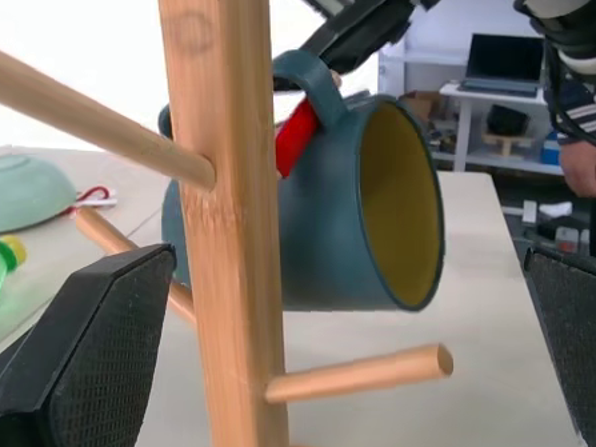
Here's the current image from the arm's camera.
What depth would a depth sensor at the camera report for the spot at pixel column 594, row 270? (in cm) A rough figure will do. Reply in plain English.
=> 8cm or so.
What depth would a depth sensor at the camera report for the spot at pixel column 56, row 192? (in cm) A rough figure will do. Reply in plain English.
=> 60cm or so.
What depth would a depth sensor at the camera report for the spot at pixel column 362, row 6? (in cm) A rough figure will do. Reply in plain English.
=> 21cm or so.
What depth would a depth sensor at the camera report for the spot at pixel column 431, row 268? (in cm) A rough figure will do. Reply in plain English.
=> 22cm or so.
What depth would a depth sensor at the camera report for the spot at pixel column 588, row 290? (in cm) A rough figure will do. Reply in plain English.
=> 8cm or so.
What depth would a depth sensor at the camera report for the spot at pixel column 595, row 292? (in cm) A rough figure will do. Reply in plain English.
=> 8cm or so.
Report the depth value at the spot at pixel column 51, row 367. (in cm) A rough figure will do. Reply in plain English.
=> I'd say 6cm.
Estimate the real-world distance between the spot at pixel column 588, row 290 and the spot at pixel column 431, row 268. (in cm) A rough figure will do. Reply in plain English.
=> The distance is about 14cm.
